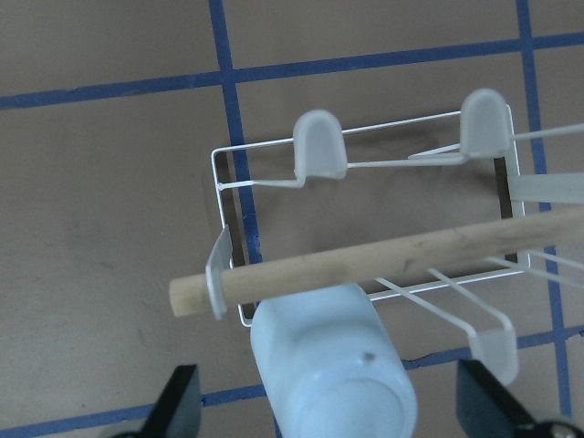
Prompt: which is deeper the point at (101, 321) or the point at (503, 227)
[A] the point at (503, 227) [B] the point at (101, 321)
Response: [B]

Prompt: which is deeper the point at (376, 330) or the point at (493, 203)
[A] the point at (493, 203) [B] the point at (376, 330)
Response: [A]

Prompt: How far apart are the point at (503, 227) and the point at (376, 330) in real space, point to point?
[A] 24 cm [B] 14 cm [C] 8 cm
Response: [C]

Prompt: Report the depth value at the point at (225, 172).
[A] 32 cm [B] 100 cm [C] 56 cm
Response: [A]

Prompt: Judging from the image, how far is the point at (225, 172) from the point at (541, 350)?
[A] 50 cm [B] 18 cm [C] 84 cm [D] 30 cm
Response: [D]

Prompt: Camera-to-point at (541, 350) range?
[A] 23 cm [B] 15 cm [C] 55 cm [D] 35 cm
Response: [D]

